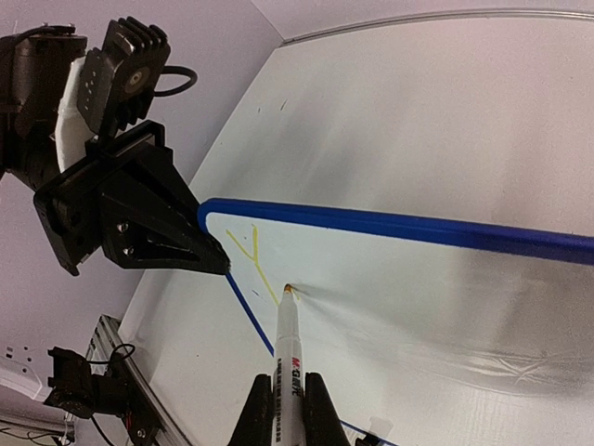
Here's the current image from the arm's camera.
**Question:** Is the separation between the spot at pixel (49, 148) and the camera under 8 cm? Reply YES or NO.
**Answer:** NO

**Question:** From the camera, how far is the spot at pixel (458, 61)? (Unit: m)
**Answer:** Around 0.344 m.

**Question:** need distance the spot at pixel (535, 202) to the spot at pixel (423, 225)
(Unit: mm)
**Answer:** My estimate is 237 mm.

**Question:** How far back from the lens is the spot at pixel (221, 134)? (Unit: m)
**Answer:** Approximately 0.621 m.

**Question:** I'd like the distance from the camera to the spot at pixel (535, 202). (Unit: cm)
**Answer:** About 22.8 cm.

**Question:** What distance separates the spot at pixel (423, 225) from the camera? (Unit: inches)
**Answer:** It's 3.2 in away.

